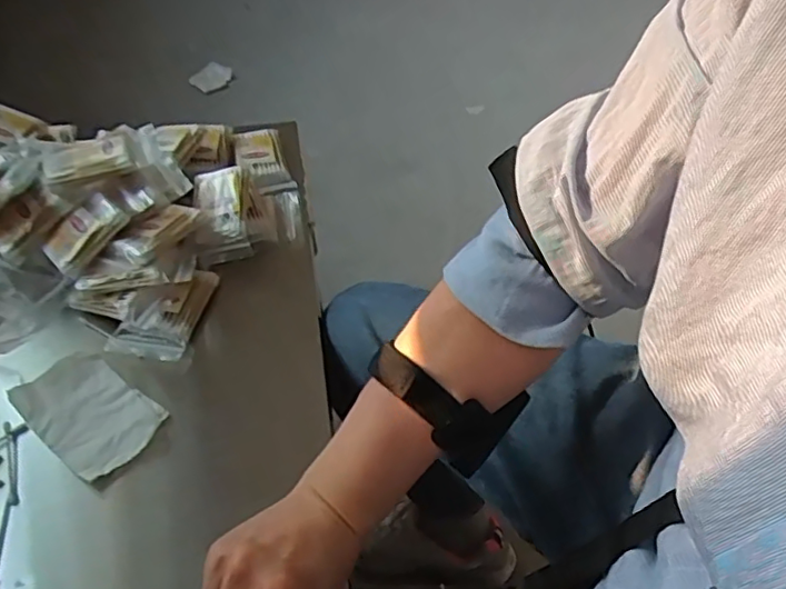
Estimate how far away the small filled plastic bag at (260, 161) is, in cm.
68.3
